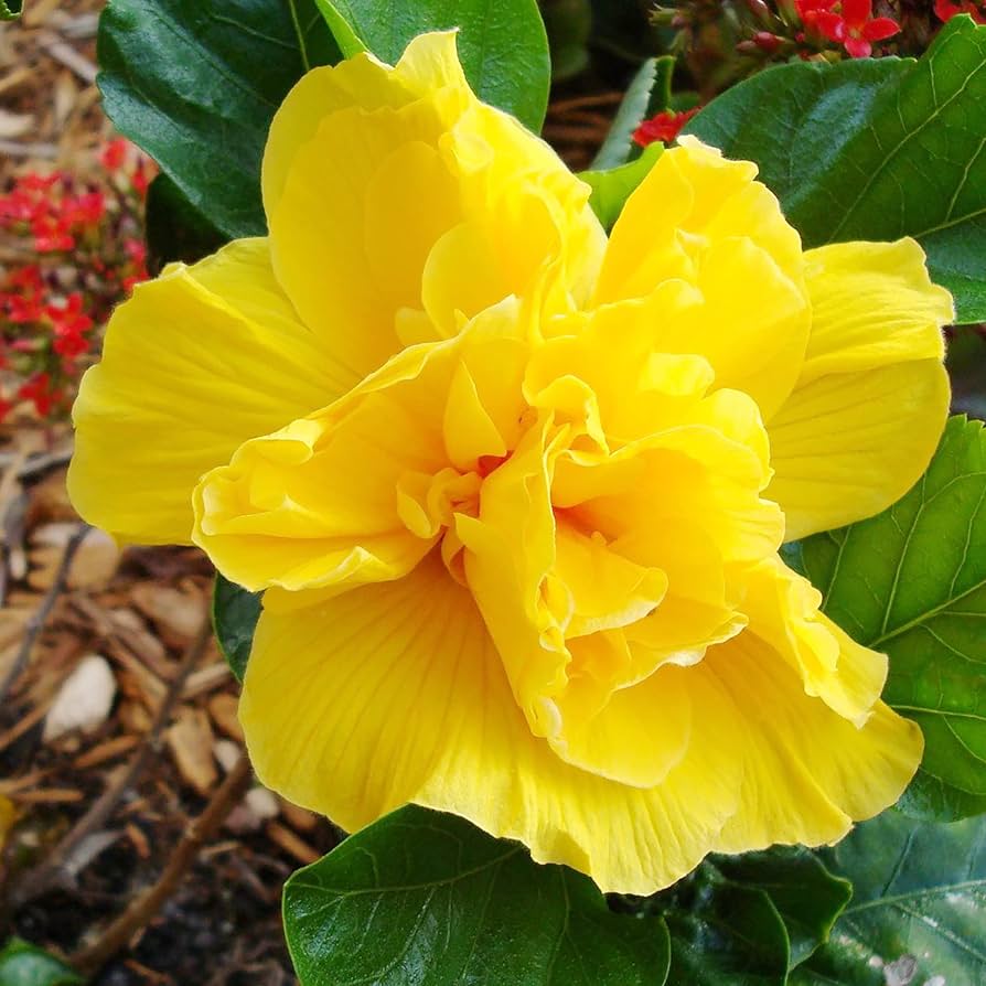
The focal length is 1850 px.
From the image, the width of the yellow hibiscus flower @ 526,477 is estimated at 13.1 centimetres.
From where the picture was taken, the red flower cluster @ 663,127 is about 36.5 centimetres away.
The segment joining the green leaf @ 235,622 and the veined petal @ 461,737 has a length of 6.0 centimetres.
